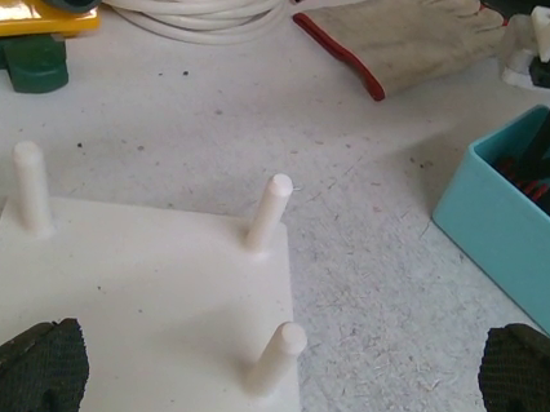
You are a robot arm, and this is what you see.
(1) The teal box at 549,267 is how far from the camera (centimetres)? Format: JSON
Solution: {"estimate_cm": 30}
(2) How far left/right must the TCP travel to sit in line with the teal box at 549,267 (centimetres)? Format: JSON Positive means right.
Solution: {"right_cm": 16}
